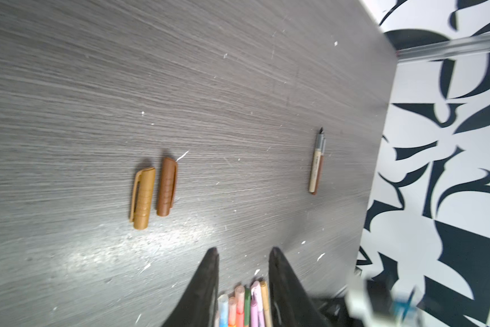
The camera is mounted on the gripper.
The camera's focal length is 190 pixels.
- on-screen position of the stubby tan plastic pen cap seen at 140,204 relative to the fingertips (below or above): Above.
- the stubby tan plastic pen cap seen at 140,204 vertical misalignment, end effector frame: Down 1.4 in.
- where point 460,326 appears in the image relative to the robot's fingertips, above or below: Below.
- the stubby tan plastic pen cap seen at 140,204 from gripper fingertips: 5.1 in.
